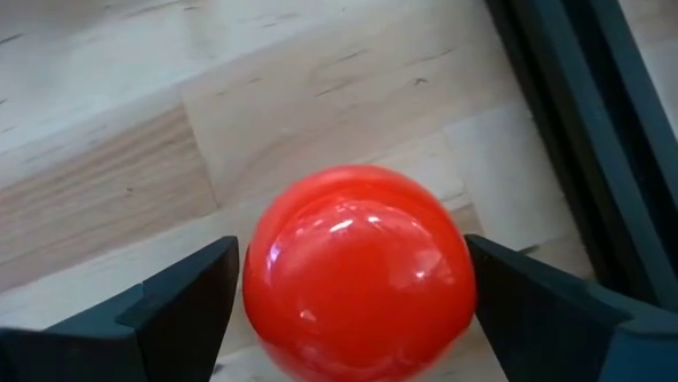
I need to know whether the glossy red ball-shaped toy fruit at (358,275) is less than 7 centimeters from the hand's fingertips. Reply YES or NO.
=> YES
